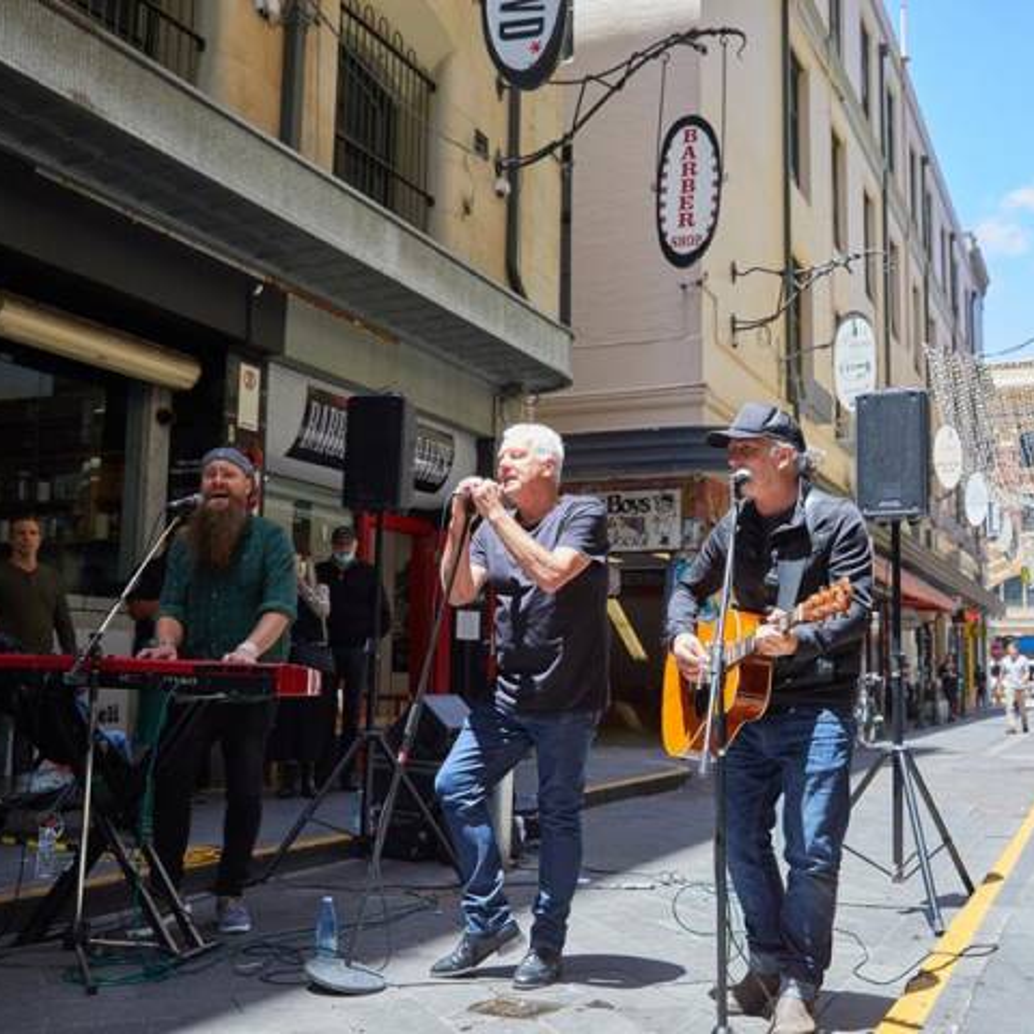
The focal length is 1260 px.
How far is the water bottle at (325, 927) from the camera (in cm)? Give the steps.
Edge pixels: (327, 895), (327, 958)
Real size ≈ 22.4 cm
Apparent size = 958 - 895 = 63 px
Depth = focal length × real size / apparent size = 1260 × 22.4 / 63 = 448.0 cm
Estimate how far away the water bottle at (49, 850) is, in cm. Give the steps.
Edge pixels: (53, 819), (44, 879)
Real size ≈ 26.1 cm
Apparent size = √((53 - 44)² + (879 - 819)²) = 61 px
Depth = focal length × real size / apparent size = 1260 × 26.1 / 61 = 539.1 cm
